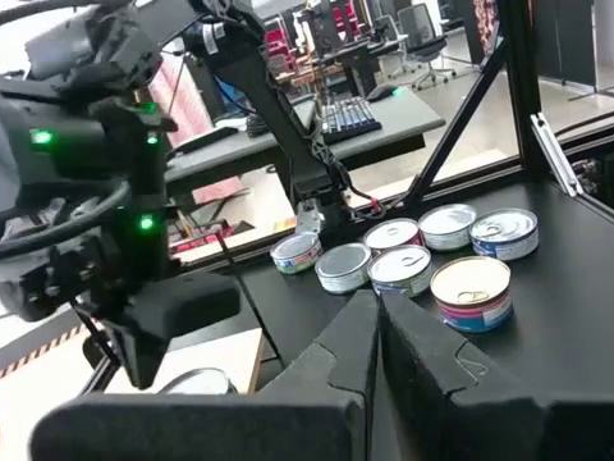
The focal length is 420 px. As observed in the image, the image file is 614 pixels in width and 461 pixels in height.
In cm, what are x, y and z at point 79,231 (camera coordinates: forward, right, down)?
(24.8, -13.0, 0.0)

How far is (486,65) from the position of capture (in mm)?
628

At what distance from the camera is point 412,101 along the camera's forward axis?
1235 millimetres

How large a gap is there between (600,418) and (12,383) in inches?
126.27

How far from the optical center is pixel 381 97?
55.47 inches

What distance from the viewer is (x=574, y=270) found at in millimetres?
450

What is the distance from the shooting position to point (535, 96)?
0.637m

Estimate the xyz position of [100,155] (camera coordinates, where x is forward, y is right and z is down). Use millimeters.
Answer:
(261, -124, -45)

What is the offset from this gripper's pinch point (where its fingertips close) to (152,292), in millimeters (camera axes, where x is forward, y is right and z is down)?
(180, -123, 22)

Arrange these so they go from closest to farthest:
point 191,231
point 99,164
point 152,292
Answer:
point 99,164 → point 152,292 → point 191,231

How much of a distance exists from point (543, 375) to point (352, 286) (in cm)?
27.5

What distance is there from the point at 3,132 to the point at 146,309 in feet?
0.411

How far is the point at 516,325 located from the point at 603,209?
0.820ft

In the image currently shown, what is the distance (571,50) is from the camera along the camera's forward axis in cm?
339.9

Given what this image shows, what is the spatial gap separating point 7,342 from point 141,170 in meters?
3.601

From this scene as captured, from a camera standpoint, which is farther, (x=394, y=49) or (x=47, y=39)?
(x=394, y=49)

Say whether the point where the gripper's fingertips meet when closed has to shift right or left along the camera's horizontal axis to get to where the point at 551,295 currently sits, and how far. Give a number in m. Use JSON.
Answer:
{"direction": "right", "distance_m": 0.250}

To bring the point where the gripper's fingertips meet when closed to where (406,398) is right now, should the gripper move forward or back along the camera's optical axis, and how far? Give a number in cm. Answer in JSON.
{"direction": "back", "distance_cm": 3.1}

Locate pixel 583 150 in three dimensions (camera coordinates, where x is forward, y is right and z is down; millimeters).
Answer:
(672, 475, -138)

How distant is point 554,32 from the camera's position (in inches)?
137.19

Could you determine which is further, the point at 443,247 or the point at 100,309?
the point at 443,247

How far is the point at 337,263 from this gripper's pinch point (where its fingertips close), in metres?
0.500

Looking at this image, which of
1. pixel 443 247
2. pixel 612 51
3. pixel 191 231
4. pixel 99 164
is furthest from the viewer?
pixel 612 51

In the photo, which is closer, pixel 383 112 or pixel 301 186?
pixel 301 186

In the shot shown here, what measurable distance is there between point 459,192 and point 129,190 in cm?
57.5

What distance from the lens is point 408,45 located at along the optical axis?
447.0cm

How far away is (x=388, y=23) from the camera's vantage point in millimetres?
4298
